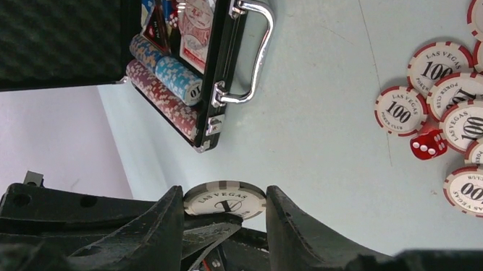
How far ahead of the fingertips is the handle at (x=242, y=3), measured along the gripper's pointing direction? 21.4 cm
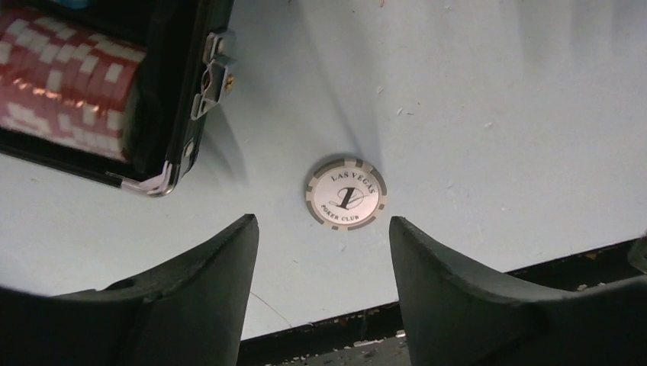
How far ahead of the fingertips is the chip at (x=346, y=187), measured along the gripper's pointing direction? 2.1 cm
